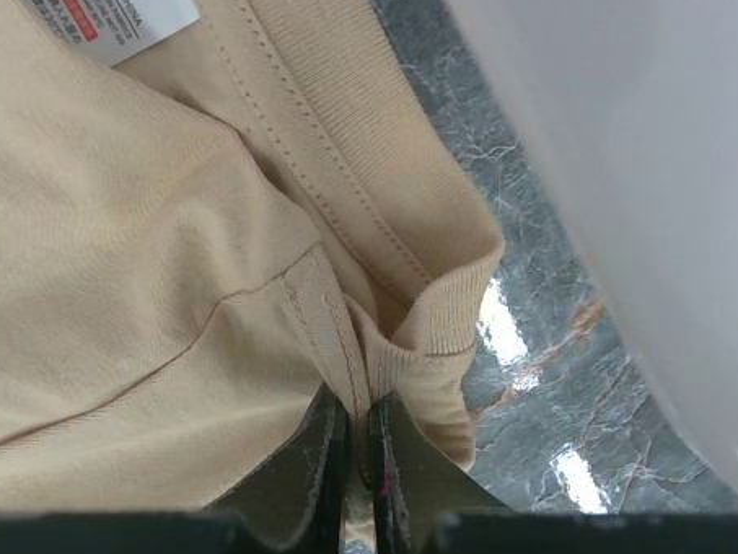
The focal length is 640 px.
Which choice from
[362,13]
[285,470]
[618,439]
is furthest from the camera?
[618,439]

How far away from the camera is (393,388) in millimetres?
150

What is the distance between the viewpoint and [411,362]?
149 millimetres

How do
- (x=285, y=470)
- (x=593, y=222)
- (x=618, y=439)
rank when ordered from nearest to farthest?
(x=285, y=470) < (x=593, y=222) < (x=618, y=439)

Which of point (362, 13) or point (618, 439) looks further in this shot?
point (618, 439)

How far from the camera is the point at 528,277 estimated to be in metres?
0.151

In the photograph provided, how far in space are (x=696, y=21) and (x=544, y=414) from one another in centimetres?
9.7

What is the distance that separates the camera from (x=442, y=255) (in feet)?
0.478

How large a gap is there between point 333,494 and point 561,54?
0.100 meters

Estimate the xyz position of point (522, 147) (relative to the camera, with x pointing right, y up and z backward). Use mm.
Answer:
(34, 28, -141)

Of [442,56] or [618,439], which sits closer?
[442,56]

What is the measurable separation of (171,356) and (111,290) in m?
0.019

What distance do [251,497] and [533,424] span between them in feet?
0.342

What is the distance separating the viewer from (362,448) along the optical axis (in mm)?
143

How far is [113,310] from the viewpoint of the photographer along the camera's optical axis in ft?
0.462

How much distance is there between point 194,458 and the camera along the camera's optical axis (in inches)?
6.18

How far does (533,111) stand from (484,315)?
0.157 ft

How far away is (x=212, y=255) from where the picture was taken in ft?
0.455

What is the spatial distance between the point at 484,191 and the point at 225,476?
0.310 ft

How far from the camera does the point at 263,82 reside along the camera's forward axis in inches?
5.12

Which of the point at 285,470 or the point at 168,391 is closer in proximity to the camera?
the point at 285,470

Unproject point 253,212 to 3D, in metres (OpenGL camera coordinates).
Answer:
(-0.025, 0.014, -0.137)

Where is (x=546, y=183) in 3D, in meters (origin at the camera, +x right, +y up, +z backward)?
(0.040, 0.021, -0.145)
